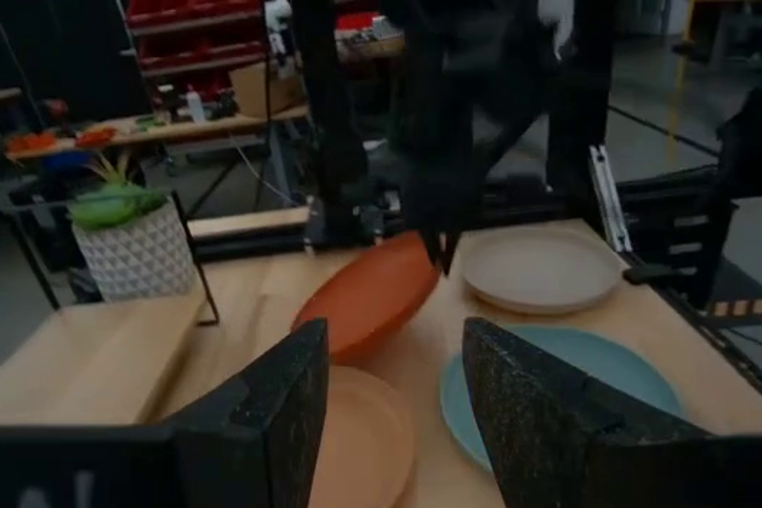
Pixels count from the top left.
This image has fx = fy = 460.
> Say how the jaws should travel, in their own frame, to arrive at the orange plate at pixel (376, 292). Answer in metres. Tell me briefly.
Go 0.004 m right, 0.149 m down and 0.370 m forward.
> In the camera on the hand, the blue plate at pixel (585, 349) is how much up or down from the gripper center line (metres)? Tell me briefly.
Moving 0.178 m down aligns it.
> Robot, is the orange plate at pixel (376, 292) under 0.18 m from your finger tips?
No
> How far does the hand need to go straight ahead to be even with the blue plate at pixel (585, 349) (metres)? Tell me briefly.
Estimated 0.298 m.
